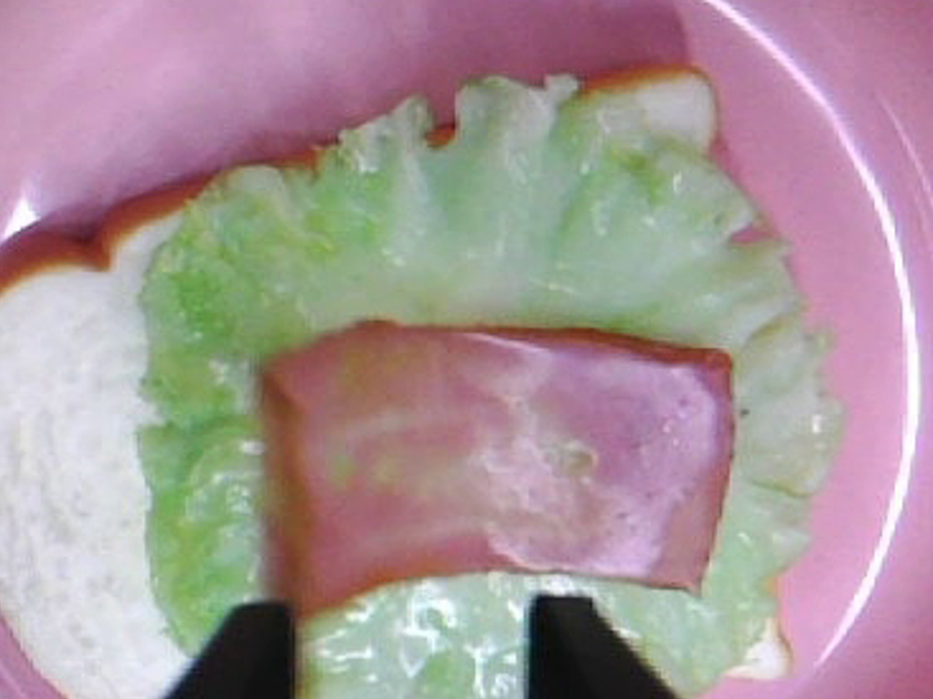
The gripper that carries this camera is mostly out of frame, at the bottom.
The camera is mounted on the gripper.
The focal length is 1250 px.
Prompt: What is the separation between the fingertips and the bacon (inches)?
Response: Approximately 3.0 inches.

